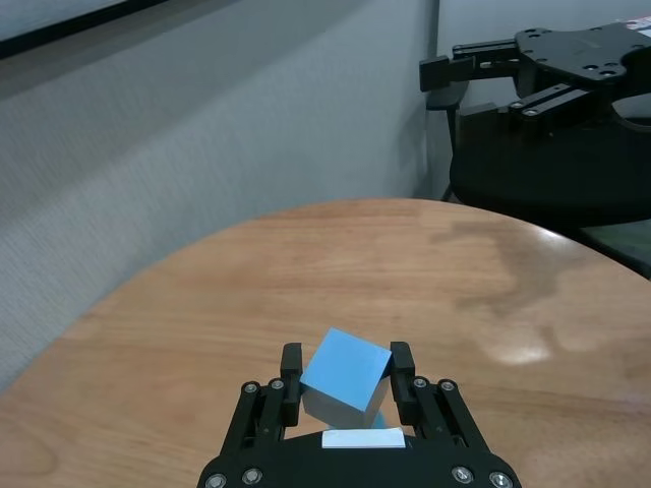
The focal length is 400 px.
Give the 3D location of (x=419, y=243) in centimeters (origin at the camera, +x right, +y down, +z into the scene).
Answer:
(9.9, -0.5, 40.2)

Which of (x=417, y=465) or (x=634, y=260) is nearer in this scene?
(x=417, y=465)

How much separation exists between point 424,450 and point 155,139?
1.520ft

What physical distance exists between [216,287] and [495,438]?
0.289 m

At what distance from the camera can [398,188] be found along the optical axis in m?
1.209

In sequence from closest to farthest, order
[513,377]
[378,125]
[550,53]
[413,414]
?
[413,414] < [550,53] < [513,377] < [378,125]

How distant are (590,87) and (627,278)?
8.21 inches

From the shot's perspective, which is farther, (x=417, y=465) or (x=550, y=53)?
(x=550, y=53)

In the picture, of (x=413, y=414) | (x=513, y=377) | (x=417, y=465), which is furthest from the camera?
(x=513, y=377)

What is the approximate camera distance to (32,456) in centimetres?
31.0

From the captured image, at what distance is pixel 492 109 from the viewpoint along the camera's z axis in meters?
0.186

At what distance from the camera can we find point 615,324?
0.291 meters

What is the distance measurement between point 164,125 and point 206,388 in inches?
12.52

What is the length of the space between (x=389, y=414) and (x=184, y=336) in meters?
0.205

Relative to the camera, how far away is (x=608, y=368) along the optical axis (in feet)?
0.880

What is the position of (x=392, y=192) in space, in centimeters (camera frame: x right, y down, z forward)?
(20.8, -16.2, 116.6)

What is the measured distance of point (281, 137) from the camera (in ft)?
2.216

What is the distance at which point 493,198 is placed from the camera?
0.977 m

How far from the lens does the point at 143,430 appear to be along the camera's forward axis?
12.11 inches

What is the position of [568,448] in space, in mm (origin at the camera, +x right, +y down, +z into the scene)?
(149, 121, 237)

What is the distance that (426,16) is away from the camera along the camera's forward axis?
114.2cm

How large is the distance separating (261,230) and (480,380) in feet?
0.965

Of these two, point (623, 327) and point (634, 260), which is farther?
point (634, 260)
